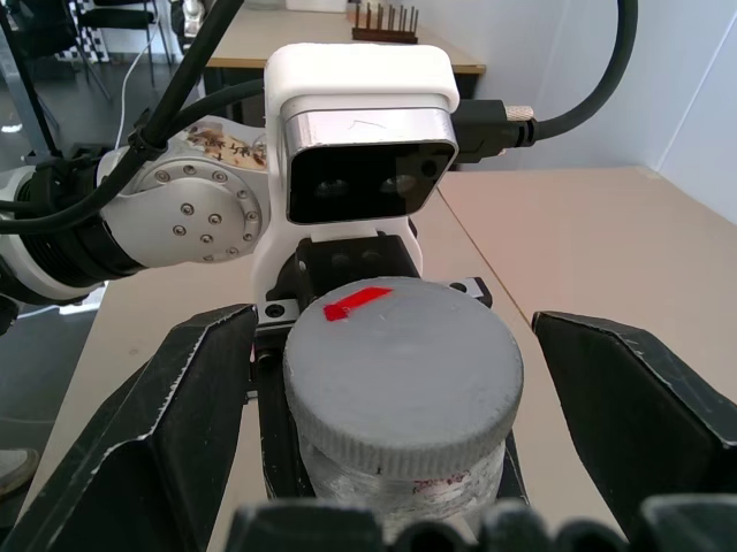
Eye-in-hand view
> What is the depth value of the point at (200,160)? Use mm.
approx. 181 mm
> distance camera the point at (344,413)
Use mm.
approx. 79 mm
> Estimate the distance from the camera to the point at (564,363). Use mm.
approx. 89 mm
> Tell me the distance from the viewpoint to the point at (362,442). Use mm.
approx. 75 mm
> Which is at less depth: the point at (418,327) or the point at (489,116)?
the point at (418,327)
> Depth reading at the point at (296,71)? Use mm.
approx. 101 mm
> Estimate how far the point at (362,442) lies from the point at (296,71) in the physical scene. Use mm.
approx. 79 mm
